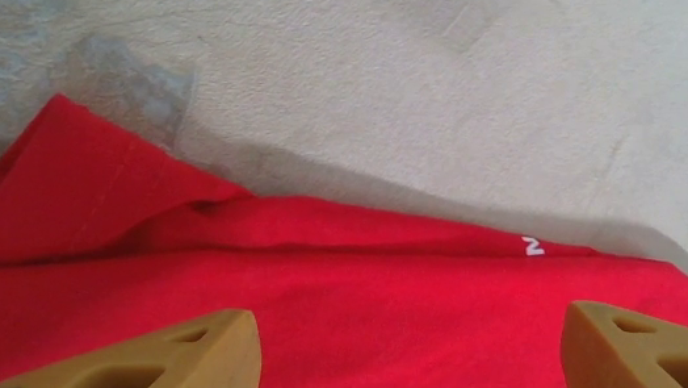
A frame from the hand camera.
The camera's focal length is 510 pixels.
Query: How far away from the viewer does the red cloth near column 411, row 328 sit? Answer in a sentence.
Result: I'd estimate 0.153m.
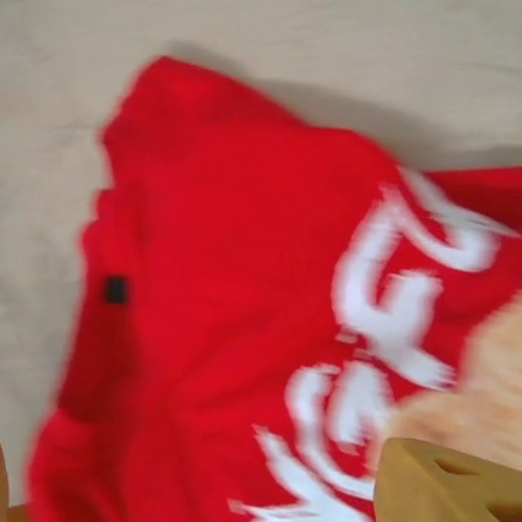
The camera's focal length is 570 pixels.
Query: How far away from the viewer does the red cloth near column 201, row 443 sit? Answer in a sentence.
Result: I'd estimate 0.268m.
